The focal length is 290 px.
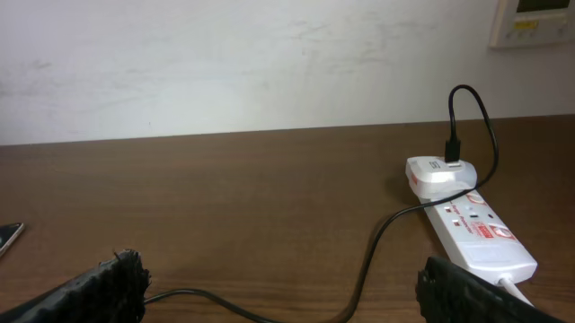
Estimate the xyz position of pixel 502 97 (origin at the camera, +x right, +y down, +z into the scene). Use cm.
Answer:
(43.9, -12.8, 58.2)

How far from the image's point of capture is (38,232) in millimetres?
395

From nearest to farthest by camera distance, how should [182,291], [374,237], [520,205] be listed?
1. [182,291]
2. [374,237]
3. [520,205]

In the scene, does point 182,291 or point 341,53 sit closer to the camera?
point 182,291

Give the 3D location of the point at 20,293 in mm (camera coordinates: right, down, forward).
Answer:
(-281, 142, 308)

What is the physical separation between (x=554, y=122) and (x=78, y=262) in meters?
0.825

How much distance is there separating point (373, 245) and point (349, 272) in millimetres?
45

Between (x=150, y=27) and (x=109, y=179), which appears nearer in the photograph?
(x=109, y=179)

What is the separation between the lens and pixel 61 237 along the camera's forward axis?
382 mm

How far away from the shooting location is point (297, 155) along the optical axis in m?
0.526

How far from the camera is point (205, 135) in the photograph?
25.26 inches

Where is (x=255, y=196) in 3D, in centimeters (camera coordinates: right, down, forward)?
(-4.3, 5.3, 42.7)

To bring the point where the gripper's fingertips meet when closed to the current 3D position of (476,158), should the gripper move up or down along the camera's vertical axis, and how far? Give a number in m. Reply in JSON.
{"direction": "up", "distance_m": 0.039}

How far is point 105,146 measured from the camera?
637 millimetres

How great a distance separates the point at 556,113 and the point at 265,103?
60.0 centimetres

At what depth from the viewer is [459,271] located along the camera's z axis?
0.078 m

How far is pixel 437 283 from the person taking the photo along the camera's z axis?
0.281ft

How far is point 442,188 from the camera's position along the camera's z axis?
0.339m

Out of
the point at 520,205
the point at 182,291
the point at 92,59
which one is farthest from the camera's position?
the point at 92,59

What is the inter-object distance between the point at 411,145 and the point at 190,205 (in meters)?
0.391

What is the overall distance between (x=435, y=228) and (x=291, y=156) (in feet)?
0.865

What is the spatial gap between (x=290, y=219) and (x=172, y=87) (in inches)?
15.90

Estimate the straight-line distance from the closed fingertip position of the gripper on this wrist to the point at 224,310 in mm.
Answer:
214

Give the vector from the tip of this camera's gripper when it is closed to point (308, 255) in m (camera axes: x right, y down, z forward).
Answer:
(0.026, 0.070, 0.228)

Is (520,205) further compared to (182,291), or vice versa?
(520,205)

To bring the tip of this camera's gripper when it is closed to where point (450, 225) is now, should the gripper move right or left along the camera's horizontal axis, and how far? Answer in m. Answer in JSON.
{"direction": "right", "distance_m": 0.176}

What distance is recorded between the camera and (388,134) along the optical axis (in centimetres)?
57.5
